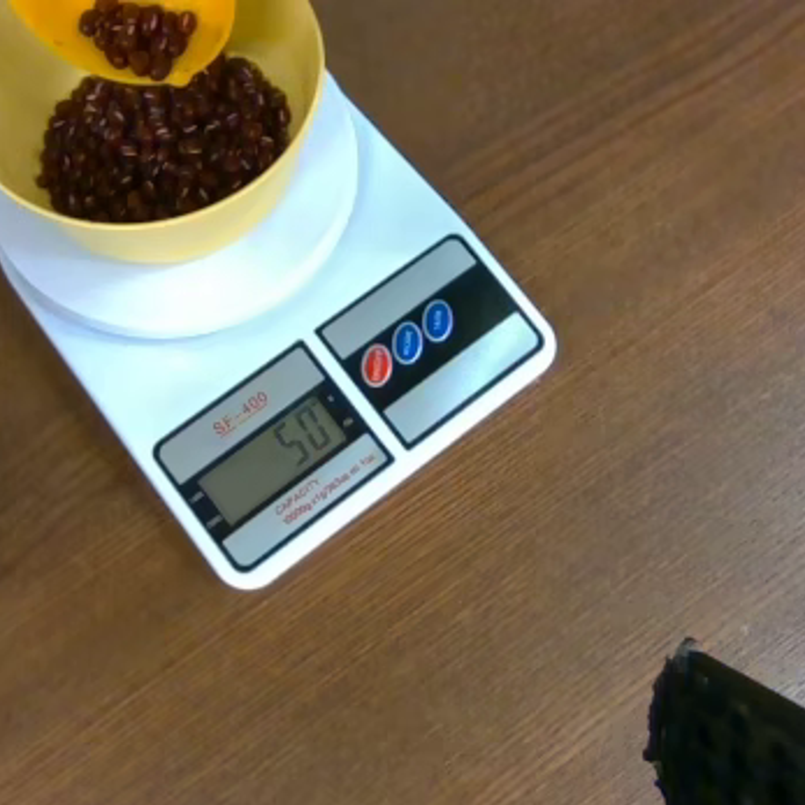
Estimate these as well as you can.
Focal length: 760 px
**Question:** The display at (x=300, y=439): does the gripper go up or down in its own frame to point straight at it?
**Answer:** For pointing at the display at (x=300, y=439), the required vertical shift in the gripper's frame is down.

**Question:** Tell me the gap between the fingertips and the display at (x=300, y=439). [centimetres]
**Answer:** That's about 18 cm.

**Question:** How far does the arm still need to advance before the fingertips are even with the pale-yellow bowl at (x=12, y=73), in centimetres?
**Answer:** Still 22 cm.

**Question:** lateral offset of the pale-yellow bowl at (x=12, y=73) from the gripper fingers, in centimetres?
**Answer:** 11 cm left, roughly.

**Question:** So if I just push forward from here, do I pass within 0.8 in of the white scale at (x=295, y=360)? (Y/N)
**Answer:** N

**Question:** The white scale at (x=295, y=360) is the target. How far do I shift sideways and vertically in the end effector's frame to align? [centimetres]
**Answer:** The gripper should go 1 cm left and 3 cm down.

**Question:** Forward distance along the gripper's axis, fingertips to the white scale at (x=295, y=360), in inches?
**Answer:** 7 in more.

